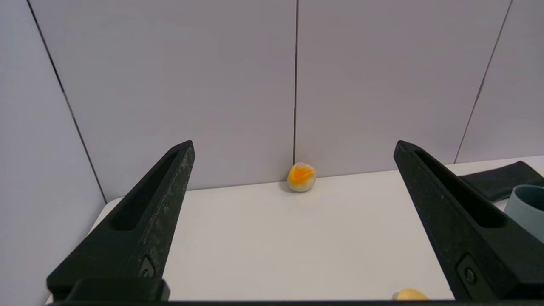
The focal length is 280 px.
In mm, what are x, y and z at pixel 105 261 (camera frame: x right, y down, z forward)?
(-40, 25, 65)

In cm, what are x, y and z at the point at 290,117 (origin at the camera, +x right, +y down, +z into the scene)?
(3.9, -7.7, 56.1)

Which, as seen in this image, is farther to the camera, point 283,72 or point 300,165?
point 300,165

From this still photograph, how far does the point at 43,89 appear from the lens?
0.421 metres

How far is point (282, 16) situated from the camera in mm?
468

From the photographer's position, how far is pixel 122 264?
6.4cm

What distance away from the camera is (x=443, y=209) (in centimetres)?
8.8

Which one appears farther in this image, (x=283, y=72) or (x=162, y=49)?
(x=283, y=72)

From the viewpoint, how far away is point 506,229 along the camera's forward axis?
0.074m

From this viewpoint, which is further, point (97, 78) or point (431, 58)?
point (431, 58)

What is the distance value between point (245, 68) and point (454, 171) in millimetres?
536

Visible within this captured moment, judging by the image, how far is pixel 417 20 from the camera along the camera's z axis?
50.2 centimetres

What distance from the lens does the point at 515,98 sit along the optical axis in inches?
24.03

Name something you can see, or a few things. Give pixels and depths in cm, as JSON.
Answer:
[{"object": "table", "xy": [297, 246], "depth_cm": 45.4}]

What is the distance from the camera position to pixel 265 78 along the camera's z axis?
1.695 ft

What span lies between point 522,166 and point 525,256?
0.687 m

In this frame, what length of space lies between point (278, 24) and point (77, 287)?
1.610 ft

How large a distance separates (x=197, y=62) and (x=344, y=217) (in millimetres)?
390
